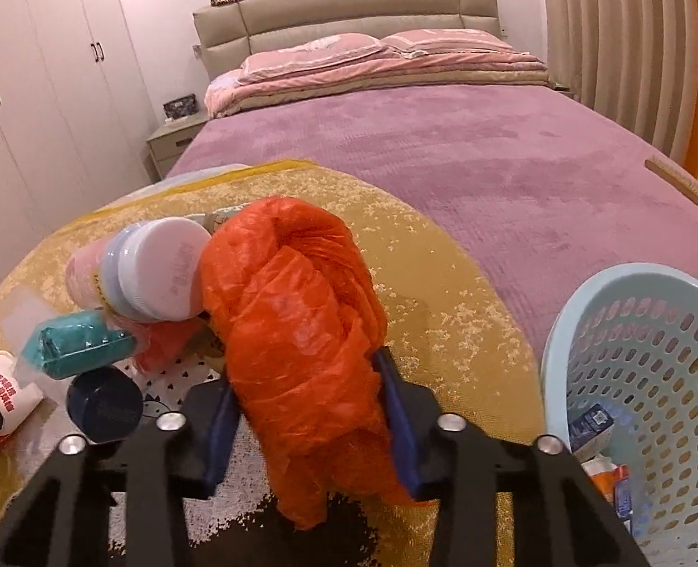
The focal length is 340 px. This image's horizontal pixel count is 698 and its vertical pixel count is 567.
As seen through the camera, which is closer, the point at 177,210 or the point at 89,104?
the point at 177,210

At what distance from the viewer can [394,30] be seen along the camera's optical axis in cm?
159.0

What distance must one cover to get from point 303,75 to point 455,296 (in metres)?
1.447

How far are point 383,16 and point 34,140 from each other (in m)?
1.928

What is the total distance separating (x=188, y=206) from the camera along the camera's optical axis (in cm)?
30.1

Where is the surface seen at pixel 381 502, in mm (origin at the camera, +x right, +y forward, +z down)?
(15, 117, 87)

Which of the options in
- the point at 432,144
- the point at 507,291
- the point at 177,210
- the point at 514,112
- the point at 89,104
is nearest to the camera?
the point at 177,210

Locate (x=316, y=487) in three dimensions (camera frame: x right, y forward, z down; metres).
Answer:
(-0.009, 0.099, 0.067)

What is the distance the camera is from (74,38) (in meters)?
0.959

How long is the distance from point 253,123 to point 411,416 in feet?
4.262

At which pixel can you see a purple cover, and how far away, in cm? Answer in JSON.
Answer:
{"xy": [425, 147], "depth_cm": 79.9}

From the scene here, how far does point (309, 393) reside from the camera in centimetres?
8.5

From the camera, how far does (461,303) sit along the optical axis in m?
0.181

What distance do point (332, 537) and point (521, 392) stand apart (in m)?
0.104

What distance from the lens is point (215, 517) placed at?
115 millimetres

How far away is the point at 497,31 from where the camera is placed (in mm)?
1653

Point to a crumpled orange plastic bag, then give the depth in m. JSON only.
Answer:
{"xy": [297, 325], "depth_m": 0.089}

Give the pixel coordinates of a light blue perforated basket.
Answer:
(659, 414)

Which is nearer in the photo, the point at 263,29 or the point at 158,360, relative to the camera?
the point at 158,360

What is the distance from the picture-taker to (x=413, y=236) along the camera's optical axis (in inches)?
8.90
